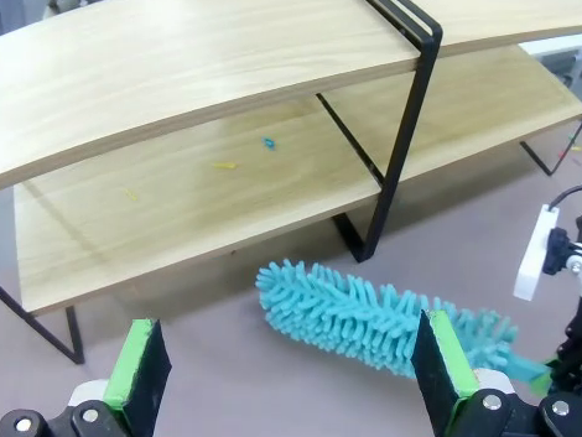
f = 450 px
Is the point at (51, 193) less than 60cm from the camera? (Y/N)
=> Y.
Is the shelves at (196, 52) less than 20cm from the camera? (Y/N)
=> N.
Is the point at (357, 306) less than 60cm from the camera? (Y/N)
=> Y.
